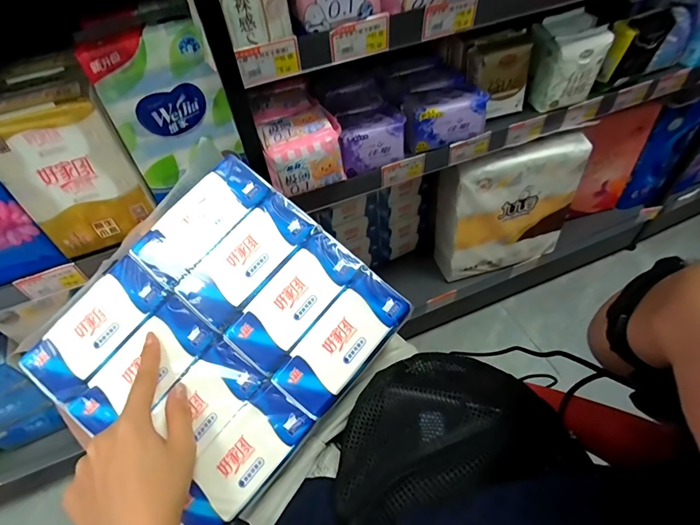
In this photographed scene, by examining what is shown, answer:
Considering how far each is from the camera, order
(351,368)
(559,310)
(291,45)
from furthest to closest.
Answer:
1. (559,310)
2. (291,45)
3. (351,368)

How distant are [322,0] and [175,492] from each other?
1.543ft

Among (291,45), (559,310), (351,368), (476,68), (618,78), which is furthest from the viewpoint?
(559,310)

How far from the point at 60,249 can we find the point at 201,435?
1.169 ft

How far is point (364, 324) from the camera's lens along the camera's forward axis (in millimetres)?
353

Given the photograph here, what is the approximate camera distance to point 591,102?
683 mm

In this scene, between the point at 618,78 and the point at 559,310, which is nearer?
the point at 618,78

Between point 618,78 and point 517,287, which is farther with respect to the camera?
point 517,287

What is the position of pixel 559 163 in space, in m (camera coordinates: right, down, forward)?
(0.382, -0.181, 0.724)

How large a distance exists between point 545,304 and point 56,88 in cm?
104.2

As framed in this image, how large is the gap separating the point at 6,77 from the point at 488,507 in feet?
2.204

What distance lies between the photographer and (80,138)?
453 mm

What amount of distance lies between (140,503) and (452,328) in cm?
79.3

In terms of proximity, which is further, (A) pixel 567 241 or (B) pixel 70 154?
(A) pixel 567 241

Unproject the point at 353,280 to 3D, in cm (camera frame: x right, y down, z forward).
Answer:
(0.3, 1.7, 36.0)

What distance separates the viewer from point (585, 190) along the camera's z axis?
945 millimetres

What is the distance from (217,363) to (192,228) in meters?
0.124

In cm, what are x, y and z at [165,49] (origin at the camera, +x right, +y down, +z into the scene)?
(-20.7, -23.9, 44.6)

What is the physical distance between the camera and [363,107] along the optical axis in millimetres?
618

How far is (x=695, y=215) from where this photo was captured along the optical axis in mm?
1118

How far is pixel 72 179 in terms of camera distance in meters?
0.478

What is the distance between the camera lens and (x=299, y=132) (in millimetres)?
525

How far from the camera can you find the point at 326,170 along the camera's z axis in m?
0.556
